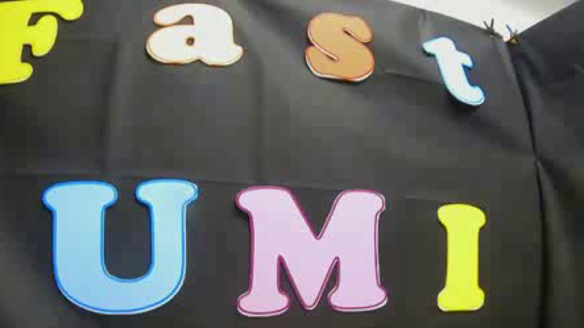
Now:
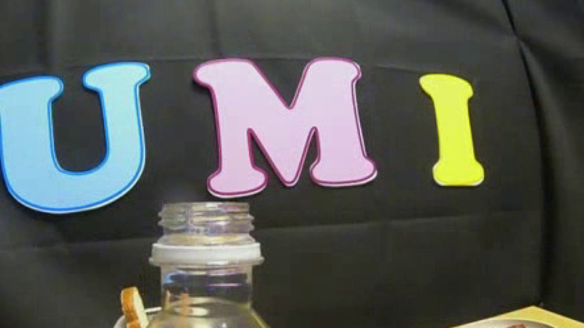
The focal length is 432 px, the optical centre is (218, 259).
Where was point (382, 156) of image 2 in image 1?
[394, 284]
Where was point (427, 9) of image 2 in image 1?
[455, 132]
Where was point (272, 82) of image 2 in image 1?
[305, 211]
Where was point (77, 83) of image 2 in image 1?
[130, 194]
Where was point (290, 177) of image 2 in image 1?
[311, 301]
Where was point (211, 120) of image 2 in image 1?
[247, 245]
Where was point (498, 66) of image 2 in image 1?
[514, 191]
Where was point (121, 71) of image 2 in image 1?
[172, 188]
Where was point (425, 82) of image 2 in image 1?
[442, 213]
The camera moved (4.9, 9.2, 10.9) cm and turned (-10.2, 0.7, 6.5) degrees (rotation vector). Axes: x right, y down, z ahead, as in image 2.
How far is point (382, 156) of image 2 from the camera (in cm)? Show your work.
Match in image 1: (394, 284)
Lens distortion: too large to triangulate
Depth ≈ 85.9 cm
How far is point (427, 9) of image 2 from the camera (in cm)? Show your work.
Match in image 1: (455, 132)
Lens distortion: too large to triangulate
Depth ≈ 87.1 cm
